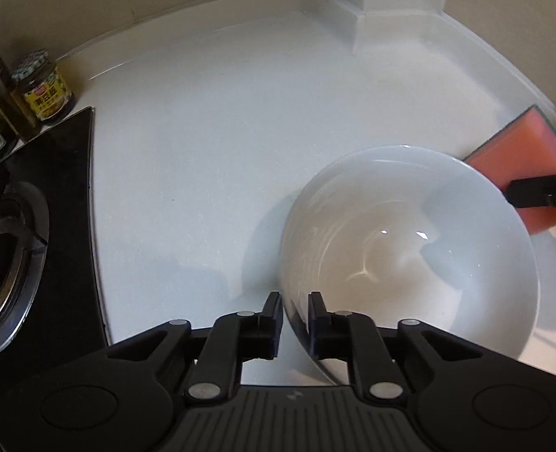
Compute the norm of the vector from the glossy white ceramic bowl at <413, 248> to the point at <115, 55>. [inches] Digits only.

16.9

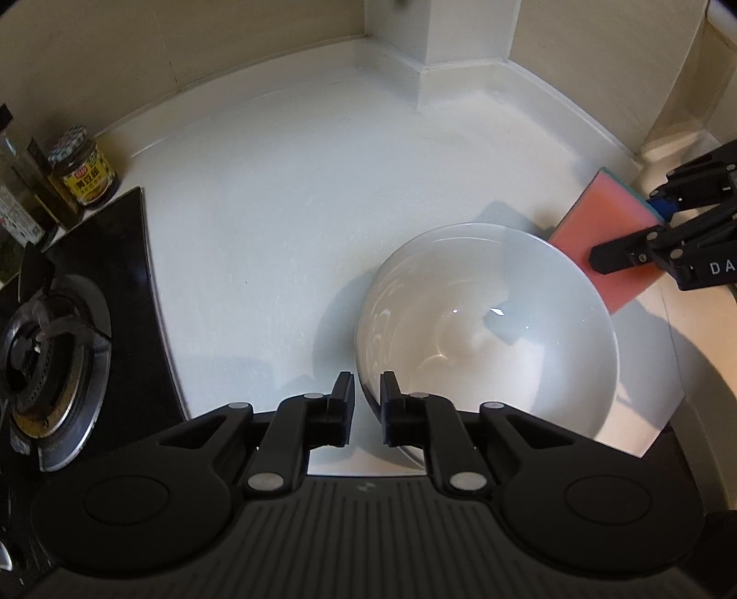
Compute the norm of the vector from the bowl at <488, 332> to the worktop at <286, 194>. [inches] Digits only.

9.0

